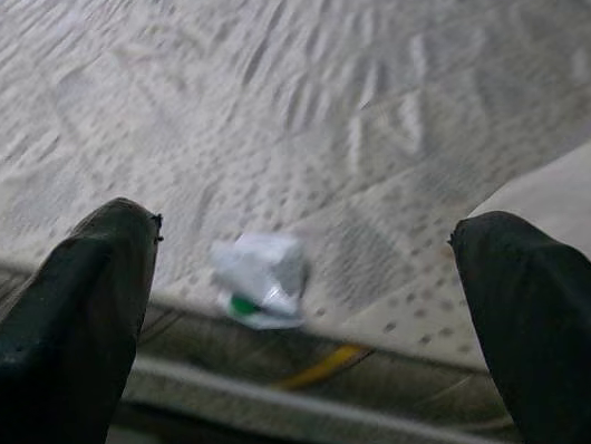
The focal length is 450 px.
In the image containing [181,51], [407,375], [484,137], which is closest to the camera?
[407,375]

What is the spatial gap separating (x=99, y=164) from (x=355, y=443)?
1.236 ft

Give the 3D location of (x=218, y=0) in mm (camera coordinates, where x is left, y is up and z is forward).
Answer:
(124, 351, 704)

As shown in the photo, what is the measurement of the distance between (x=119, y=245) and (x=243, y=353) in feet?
1.001

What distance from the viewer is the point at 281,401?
15.28 inches

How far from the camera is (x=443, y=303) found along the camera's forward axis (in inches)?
14.67

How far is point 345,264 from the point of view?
394mm

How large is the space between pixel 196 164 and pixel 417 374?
11.29 inches

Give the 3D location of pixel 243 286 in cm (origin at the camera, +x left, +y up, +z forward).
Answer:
(4.0, -4.9, 34.2)

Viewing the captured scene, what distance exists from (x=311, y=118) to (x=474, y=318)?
44.0 centimetres

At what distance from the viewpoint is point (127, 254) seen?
8.0 centimetres

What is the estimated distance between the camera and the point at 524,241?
8.1cm

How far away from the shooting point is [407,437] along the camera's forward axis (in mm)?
384

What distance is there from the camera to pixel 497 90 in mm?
559

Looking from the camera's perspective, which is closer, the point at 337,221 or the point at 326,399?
the point at 326,399

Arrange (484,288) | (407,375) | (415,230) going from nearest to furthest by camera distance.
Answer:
(484,288), (407,375), (415,230)

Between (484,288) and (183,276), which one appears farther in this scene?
(183,276)

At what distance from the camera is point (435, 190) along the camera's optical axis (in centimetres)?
45.0

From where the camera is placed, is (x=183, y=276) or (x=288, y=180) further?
(x=288, y=180)

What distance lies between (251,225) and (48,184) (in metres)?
0.219

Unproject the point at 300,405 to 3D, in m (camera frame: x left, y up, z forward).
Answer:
(-0.003, -0.153, 0.384)

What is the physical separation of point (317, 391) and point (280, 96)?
337mm

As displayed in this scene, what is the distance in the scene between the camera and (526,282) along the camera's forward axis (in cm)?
7.8
